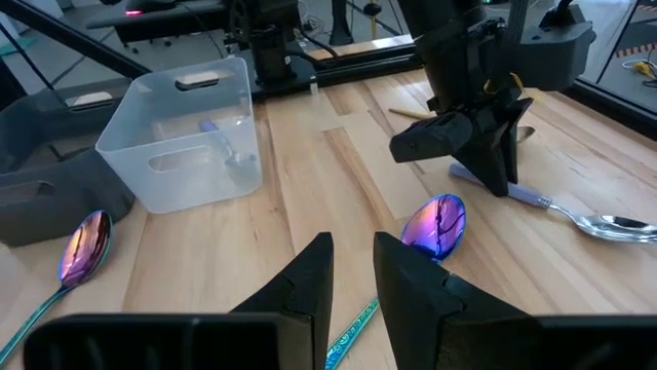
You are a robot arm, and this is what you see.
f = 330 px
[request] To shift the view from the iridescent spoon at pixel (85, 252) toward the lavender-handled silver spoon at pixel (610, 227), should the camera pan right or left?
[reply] Right.
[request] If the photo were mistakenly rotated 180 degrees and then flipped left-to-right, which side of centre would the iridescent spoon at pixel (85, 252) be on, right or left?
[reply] Left.
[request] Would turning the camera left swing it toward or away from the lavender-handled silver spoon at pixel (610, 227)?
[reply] Away from.
